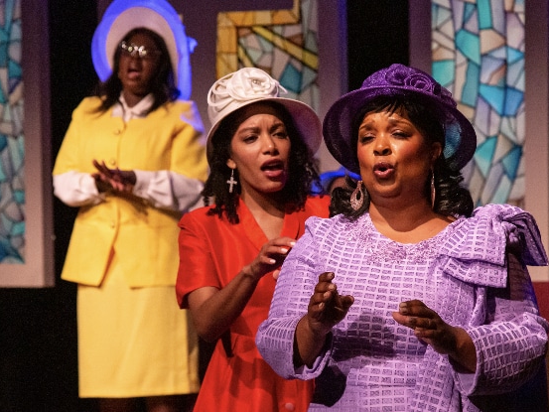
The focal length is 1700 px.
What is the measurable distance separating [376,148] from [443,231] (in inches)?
9.1

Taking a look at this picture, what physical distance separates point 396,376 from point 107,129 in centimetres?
438

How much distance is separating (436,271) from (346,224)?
0.38m

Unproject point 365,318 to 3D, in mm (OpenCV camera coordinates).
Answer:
(186, 229, 3462)

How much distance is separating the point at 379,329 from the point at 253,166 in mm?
1778

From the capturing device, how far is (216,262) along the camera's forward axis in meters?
4.91

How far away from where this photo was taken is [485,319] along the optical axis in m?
3.43

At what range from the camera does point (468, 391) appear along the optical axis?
3.24 meters

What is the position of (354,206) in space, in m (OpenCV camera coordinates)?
(0.18, 0.00, 3.85)

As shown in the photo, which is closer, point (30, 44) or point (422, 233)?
point (422, 233)

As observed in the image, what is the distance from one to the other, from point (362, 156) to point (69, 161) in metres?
4.23

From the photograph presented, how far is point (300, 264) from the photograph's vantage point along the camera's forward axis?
3700 mm

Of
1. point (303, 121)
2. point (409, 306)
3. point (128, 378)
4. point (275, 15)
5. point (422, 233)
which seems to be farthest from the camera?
point (275, 15)

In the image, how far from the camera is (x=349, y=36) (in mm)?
8557

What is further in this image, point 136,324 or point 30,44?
point 30,44

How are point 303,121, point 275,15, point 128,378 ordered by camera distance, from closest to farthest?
point 303,121 → point 128,378 → point 275,15

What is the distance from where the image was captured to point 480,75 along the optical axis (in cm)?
830

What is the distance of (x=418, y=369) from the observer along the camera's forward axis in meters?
3.39

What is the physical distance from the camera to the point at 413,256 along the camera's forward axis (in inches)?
139

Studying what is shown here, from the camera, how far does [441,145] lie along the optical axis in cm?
380

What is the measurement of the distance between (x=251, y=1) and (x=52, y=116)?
1.38 metres

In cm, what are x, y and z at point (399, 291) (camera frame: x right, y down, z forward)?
(25, 17, 344)
